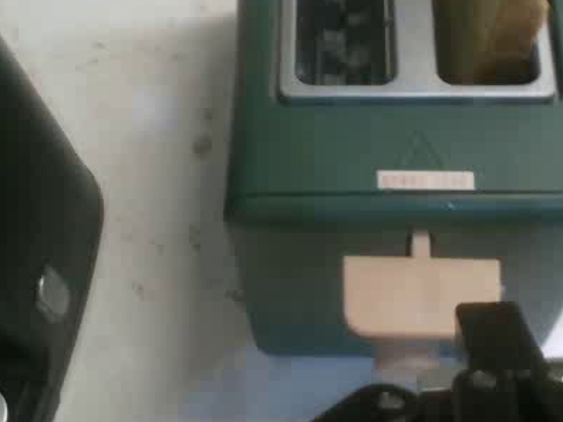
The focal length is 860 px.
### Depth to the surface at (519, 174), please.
10.6 inches

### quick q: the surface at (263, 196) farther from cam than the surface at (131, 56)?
no

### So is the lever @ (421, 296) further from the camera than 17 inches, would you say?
no

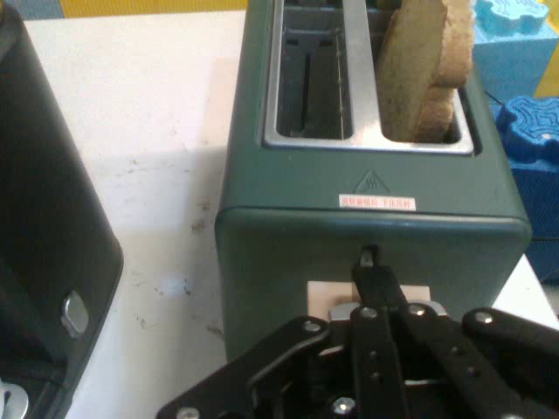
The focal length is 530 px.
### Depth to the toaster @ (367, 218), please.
8.1 inches

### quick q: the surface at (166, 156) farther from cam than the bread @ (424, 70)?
yes

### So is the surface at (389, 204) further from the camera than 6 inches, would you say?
yes

